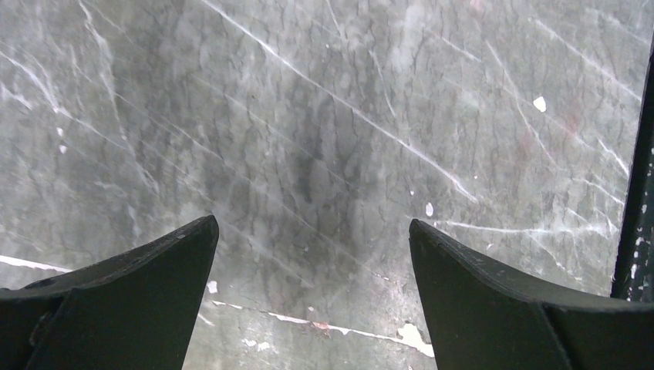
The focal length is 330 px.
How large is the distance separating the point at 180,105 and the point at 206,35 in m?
0.048

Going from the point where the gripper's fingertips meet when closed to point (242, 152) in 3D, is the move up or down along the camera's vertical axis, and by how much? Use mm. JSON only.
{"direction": "up", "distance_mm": 39}

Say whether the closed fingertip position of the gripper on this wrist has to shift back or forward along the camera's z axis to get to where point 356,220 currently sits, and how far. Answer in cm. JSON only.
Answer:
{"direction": "forward", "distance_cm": 6.0}

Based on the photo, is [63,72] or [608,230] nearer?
[63,72]

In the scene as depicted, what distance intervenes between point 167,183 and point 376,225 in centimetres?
13.1

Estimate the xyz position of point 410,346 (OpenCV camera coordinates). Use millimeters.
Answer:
(53, 100, 208)

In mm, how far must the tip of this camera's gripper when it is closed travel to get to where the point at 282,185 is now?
64

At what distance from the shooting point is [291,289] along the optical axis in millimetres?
204

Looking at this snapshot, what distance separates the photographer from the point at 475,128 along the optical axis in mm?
219

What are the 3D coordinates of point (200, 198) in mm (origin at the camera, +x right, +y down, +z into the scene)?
(-76, 7, 202)

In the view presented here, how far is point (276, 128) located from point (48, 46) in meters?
0.147

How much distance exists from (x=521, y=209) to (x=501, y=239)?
0.080 feet

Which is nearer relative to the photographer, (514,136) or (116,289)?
(116,289)

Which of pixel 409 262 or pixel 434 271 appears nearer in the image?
pixel 434 271

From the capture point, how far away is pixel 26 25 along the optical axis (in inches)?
7.87

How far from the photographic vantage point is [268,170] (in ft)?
0.678

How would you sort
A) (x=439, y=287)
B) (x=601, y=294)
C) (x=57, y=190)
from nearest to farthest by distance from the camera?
(x=439, y=287) → (x=57, y=190) → (x=601, y=294)

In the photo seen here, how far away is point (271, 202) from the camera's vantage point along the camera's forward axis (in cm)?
20.6

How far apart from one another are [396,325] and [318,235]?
0.245 ft

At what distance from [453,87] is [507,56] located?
4.5cm

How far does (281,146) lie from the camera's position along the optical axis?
0.208m

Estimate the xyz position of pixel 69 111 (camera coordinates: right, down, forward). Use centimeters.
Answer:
(-15.6, -4.6, 19.9)

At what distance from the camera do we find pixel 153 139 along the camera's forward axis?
202 millimetres

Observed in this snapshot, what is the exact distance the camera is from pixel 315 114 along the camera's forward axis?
21.1cm

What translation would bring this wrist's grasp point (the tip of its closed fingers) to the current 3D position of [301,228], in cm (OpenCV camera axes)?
(-0.9, 0.8, 5.7)

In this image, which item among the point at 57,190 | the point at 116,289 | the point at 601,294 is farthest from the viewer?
the point at 601,294

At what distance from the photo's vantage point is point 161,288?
9.9 centimetres
